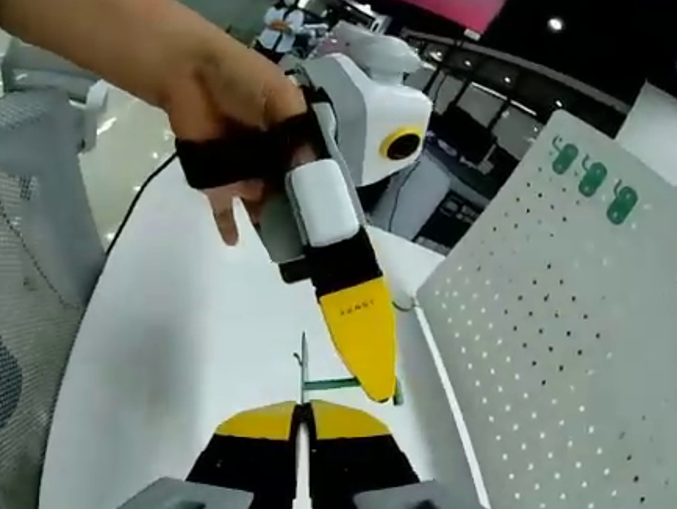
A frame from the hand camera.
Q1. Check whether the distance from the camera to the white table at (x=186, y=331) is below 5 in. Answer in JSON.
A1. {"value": false}

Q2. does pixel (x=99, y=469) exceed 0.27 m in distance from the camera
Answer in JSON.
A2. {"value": false}

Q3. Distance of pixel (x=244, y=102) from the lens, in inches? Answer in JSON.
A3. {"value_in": 5.9}

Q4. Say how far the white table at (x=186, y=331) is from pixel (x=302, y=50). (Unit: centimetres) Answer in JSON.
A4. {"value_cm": 410.9}

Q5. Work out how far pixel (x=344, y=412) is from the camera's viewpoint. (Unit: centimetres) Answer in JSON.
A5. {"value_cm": 9.9}

